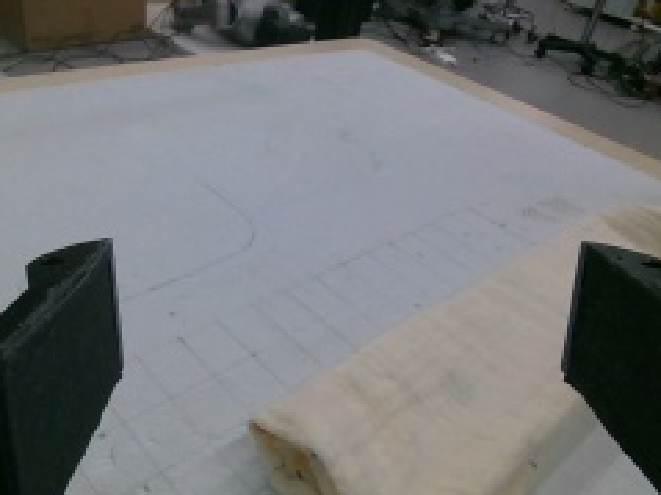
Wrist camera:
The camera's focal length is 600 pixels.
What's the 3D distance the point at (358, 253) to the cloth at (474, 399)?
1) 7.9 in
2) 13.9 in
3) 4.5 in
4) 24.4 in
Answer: 3
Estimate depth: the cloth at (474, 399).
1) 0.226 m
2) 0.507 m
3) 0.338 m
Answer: 1
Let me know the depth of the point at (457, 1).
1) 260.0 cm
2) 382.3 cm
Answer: 2
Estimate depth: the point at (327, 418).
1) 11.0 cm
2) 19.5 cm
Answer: 2
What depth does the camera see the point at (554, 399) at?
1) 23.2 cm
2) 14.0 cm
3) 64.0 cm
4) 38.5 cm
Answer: 1
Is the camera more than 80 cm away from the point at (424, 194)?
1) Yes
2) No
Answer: 2
